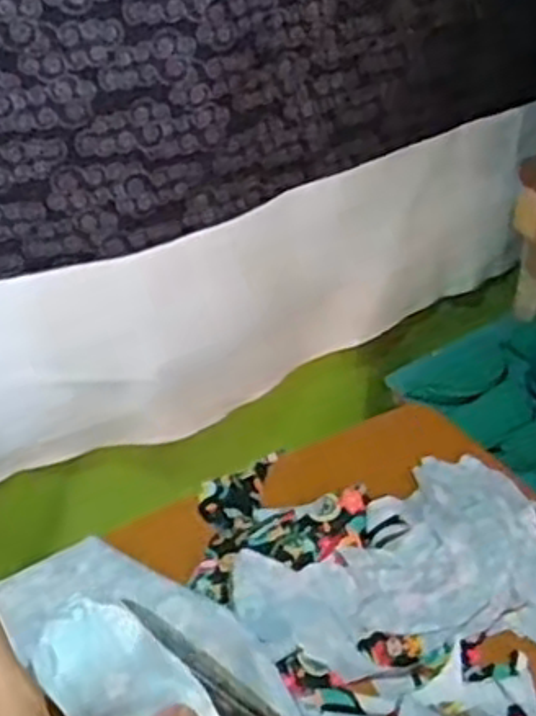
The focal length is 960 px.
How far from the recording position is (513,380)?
1034mm

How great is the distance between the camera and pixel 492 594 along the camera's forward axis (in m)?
0.714

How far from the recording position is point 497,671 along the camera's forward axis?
67.7 centimetres

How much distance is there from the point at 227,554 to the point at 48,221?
0.974ft

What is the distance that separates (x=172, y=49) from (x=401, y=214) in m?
0.334

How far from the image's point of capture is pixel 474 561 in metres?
0.723

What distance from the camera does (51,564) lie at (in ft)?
2.513

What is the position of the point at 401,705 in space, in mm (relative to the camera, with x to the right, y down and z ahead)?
(94, 244, 656)

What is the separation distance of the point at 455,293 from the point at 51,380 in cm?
46.8

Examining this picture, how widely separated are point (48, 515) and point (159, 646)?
27.51 inches

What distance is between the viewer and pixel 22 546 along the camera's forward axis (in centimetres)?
100.3

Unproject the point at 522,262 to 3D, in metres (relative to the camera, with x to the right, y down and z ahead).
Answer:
(0.286, -0.107, 1.061)

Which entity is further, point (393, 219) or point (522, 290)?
point (522, 290)

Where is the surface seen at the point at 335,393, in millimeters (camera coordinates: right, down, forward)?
(78, 40, 1082)

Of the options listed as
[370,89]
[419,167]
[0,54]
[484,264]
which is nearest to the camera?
[0,54]

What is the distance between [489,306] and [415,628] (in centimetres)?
51.2

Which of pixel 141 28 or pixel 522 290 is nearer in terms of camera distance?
pixel 141 28

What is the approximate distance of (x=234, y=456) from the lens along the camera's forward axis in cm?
105.3

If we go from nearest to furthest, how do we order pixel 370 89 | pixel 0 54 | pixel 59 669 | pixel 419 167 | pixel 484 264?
1. pixel 59 669
2. pixel 0 54
3. pixel 370 89
4. pixel 419 167
5. pixel 484 264

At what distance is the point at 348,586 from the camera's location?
72.1 cm

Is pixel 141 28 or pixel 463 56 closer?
pixel 141 28

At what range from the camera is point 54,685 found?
0.317 meters

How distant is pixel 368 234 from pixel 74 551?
42.7 centimetres
